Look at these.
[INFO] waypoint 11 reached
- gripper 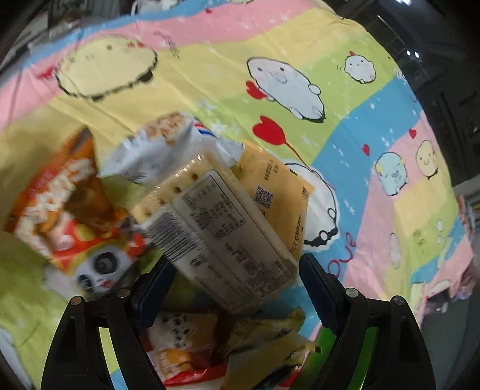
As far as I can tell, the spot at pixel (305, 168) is 137 mm from the camera.
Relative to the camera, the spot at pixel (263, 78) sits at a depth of 154 mm.
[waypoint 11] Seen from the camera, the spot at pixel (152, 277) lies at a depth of 74 mm.
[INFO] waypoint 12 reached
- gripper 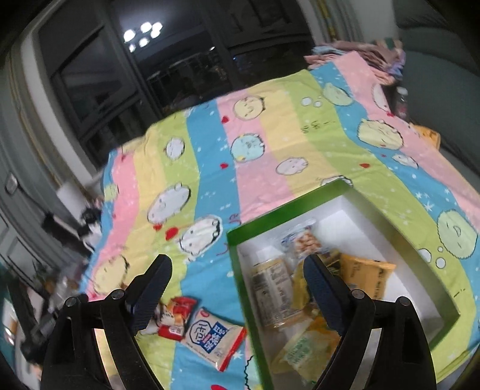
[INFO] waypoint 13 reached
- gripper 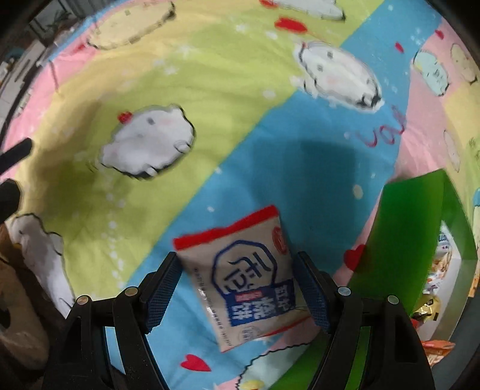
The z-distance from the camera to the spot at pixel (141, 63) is 119 mm.
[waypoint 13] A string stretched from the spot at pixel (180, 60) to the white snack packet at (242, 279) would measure 180 mm.
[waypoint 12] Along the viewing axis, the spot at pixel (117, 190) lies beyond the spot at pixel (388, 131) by 203 mm.
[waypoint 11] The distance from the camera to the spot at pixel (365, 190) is 182 mm.
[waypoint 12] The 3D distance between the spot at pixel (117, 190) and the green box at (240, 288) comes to 640 mm.
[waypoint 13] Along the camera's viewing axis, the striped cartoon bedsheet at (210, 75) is 119 mm out.
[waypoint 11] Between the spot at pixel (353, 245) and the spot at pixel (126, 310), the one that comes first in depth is the spot at pixel (126, 310).
